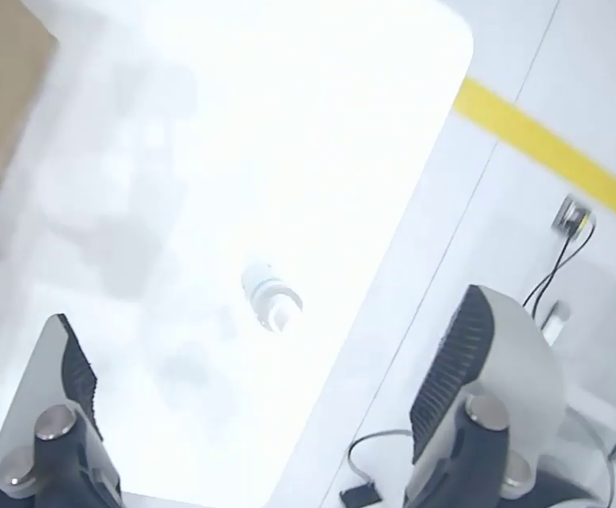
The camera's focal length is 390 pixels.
### Need the farther of the surface at (x=222, y=235) and the surface at (x=38, y=368) from the camera.
the surface at (x=222, y=235)

### Need the farther of the surface at (x=4, y=400) and the surface at (x=393, y=459) from the camera.
the surface at (x=393, y=459)

### Need the farther of the surface at (x=112, y=46) and the surface at (x=345, y=365) from the camera.
the surface at (x=345, y=365)

### The surface at (x=562, y=283) — depth (centimetres)?
approximately 137.4 cm

